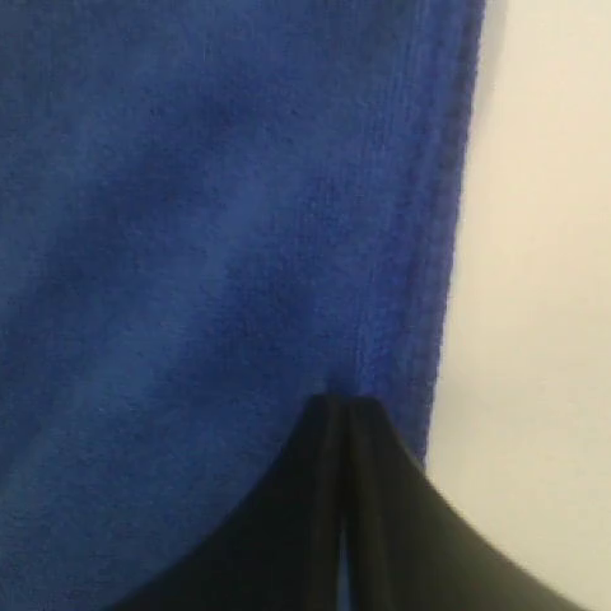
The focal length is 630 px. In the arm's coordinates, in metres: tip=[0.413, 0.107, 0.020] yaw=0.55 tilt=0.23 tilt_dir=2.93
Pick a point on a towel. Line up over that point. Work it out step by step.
Towel: at (197, 196)
Spot straight below the gripper: (349, 415)
Gap right in the image ≈ -0.033 m
Gap up in the image ≈ 0.046 m
Image right, in the arm's axes = (cos(yaw), sin(yaw)) = (cos(0.55), sin(0.55)) = (0.853, 0.523)
Image up, in the arm's axes = (-sin(yaw), cos(yaw)) = (-0.523, 0.853)
Move = gap right * image right + gap up * image up = -0.033 * (0.853, 0.523) + 0.046 * (-0.523, 0.853) = (-0.052, 0.022) m
Target = tip + move = (0.413, 0.107) + (-0.052, 0.022) = (0.361, 0.129) m
Length of the move = sqrt((-0.052)^2 + 0.022^2) = 0.056 m
Already lined up (within 0.02 m)? 0.056 >= 0.02, so no
